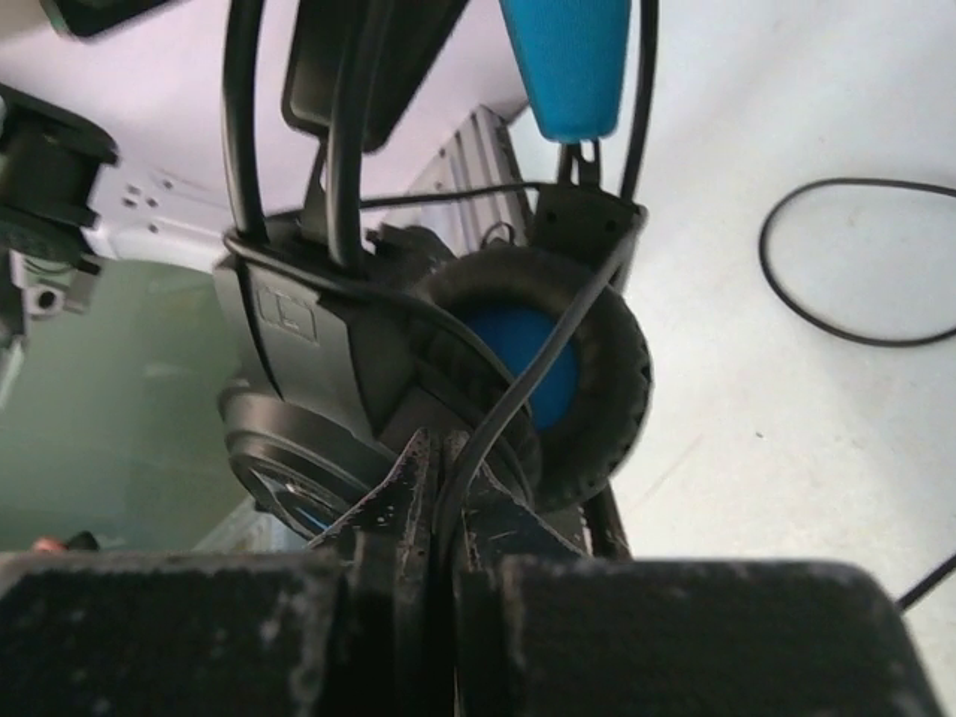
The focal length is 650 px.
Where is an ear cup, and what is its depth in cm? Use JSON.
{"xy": [511, 277], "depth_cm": 23.4}
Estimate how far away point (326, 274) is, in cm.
15.5
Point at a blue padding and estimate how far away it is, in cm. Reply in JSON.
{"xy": [568, 33], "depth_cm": 20.5}
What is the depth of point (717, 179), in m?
0.441
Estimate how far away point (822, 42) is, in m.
0.408
